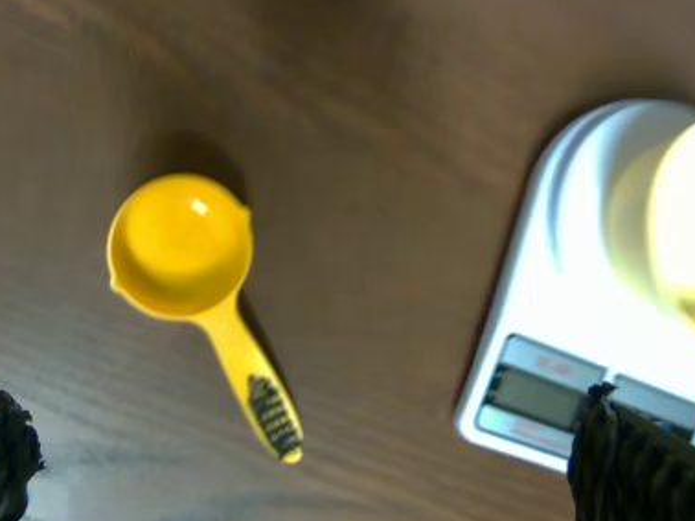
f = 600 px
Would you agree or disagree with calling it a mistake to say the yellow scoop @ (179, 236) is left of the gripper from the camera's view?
disagree
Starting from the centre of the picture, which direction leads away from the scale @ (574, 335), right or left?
left
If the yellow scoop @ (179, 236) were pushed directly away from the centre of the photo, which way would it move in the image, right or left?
left
